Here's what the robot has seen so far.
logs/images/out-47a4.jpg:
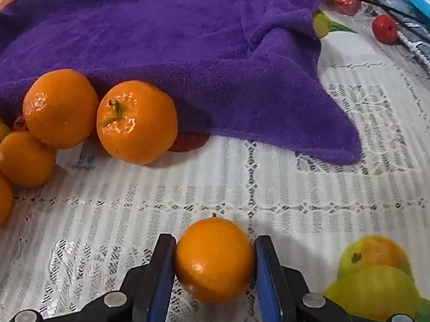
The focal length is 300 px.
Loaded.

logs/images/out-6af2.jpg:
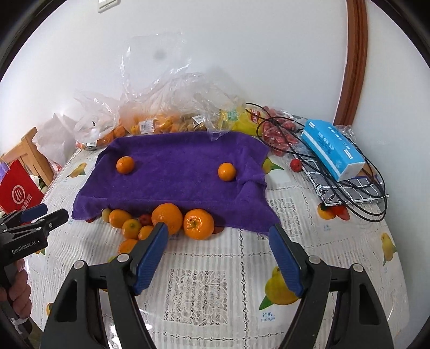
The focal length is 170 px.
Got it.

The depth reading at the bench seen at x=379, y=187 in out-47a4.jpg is 0.143 metres.
